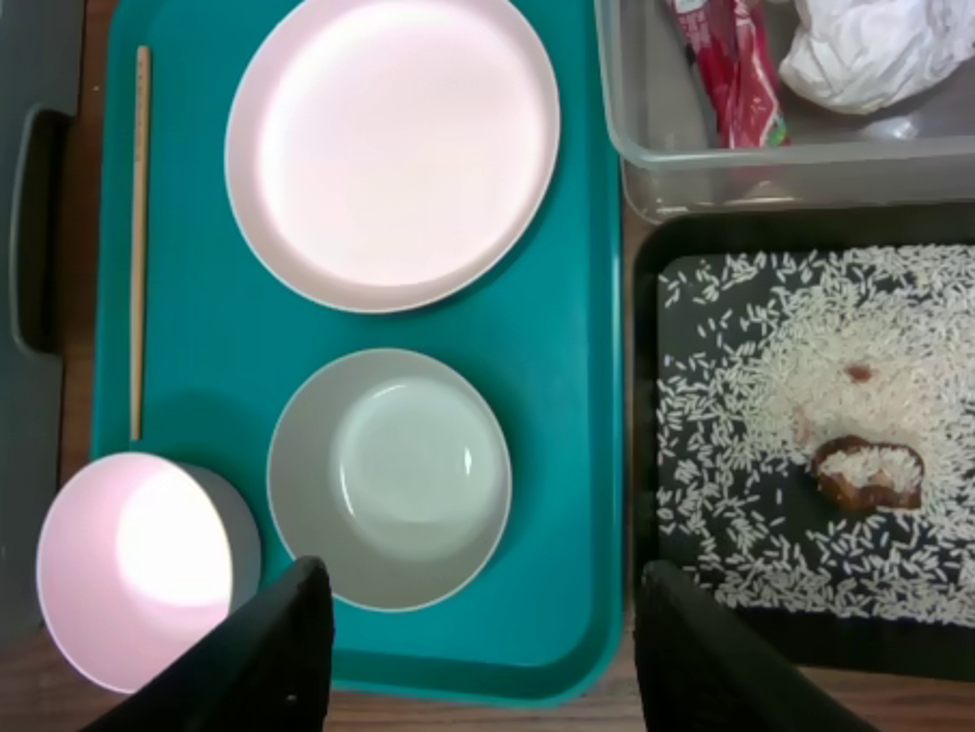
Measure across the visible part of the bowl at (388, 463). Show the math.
Actual size: about 12.7 cm
Edges: (299, 389), (480, 570)
Size in pixels = sqrt((480 - 299)^2 + (570 - 389)^2) = 256 px
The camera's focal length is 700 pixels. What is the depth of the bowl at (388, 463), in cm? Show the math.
Depth = focal length * actual size / size in pixels = 700 * 12.7 / 256 = 34.7 cm
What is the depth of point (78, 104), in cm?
44.6
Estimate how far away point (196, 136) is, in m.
0.418
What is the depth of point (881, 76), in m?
0.286
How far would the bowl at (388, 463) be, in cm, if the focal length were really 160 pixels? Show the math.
Depth = focal length * actual size / size in pixels = 160 * 12.7 / 256 = 7.9 cm
